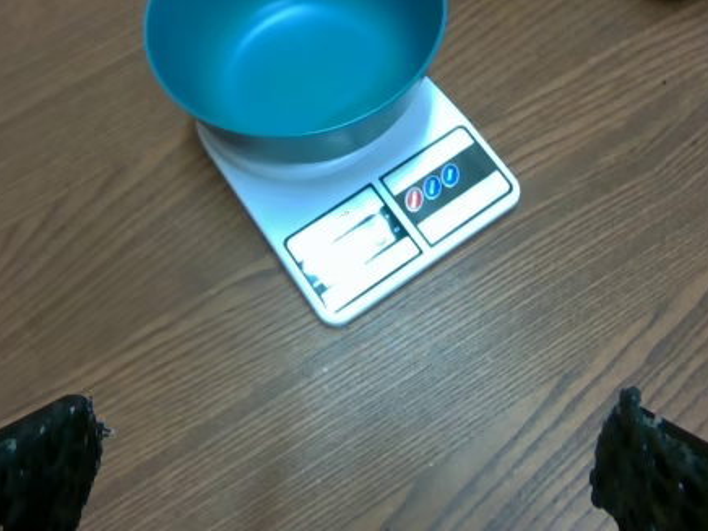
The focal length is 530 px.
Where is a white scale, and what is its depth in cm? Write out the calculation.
Position in the image: (362, 215)
Edges: (263, 231), (453, 104)
Span in the image = √((453 − 263)² + (231 − 104)²) = 229 px
Real span ≈ 15.1 cm
Distance from the camera = focal length × real span ÷ span in the image = 530 × 15.1 ÷ 229 = 34.9 cm
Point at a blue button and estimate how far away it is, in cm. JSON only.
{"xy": [448, 174], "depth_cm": 33.7}
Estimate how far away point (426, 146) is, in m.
0.34
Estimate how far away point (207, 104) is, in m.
0.32
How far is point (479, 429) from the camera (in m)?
0.30
